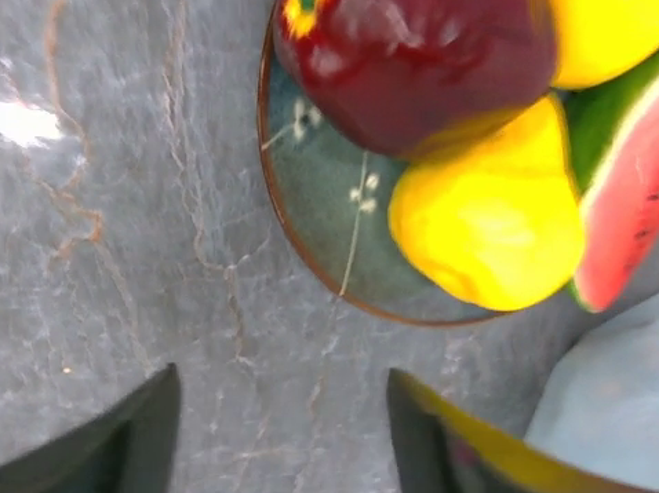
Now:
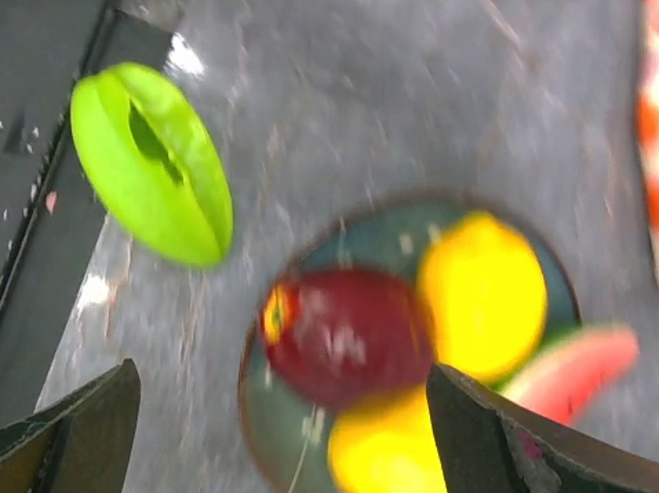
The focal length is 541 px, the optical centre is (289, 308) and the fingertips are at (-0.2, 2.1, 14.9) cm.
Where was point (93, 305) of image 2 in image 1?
[25, 53]
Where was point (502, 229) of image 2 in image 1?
out of view
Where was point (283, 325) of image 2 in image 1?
[320, 4]
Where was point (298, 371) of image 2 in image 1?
[349, 87]
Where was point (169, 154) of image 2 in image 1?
out of view
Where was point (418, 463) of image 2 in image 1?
[520, 211]
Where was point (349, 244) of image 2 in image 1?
out of view
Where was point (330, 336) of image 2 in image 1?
[401, 16]
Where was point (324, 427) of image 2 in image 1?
[381, 188]
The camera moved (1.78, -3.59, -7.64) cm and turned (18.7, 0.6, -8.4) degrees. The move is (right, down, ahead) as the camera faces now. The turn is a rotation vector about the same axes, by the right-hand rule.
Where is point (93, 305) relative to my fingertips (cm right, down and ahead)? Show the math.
In image 1: (25, 53)
Lens distortion: small
Corrected for the turn = (25, 53) rotated by (-18.7, -0.6, 8.4) degrees = (69, 213)
Disparity in y = 213 - 305 = -92 px
Pixels from centre = 213 - 308 = -95 px
Depth = (focal length * move down - pixels from centre * move ahead) / disparity = (541 * (-3.59) - (-95) * (-7.64)) / (-92) = (-1942.19 - 725.8) / (-92) = -2667.99 / (-92) = 29.0 cm
Right of the camera = (x - centre x) * depth / focal length = (93 - 289) * 29.0 / 541 = -10.5 cm
Down from the camera = (y - centre y) * depth / focal length = (305 - 308) * 29.0 / 541 = -0.2 cm
From the fingertips = (right, down, depth) - fingertips = (-10.5, -0.2, 29.0) - (-0.2, 2.1, 14.9) = (-10.3, -2.3, 14.1) cm
If I closed now, would that point be between the fingertips? no
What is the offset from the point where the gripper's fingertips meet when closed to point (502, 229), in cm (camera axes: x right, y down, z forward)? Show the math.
In image 1: out of view, so can't triangulate
Depth by eye ≈ 26.6 cm
Right of the camera = (x - centre x) * depth / focal length = (502 - 289) * 26.6 / 541 = 10.5 cm
Down from the camera = (y - centre y) * depth / focal length = (229 - 308) * 26.6 / 541 = -3.9 cm
From the fingertips = (right, down, depth) - fingertips = (10.5, -3.9, 26.6) - (-0.2, 2.1, 14.9) = (10.7, -6.0, 11.7) cm
If I closed now, would that point be between the fingertips? no
